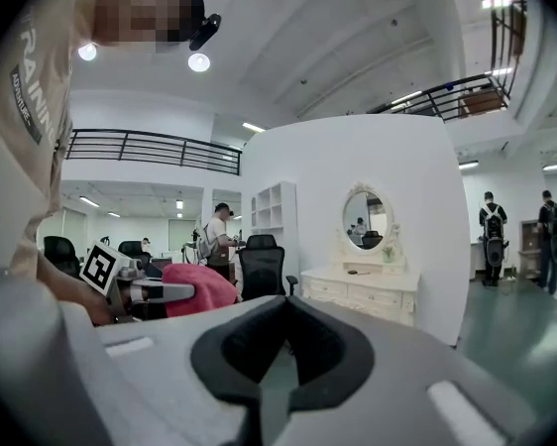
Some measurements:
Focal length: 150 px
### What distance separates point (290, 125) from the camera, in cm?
The distance between the lens and point (290, 125) is 242.8 cm.

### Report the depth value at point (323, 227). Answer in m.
From the lens, point (323, 227) is about 1.848 m away.

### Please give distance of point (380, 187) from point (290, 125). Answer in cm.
Going straight from point (380, 187) to point (290, 125) covers 199.9 cm.

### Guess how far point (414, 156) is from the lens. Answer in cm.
Looking through the camera, point (414, 156) is about 98.3 cm away.

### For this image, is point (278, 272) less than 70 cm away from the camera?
no

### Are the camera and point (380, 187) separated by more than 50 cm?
yes

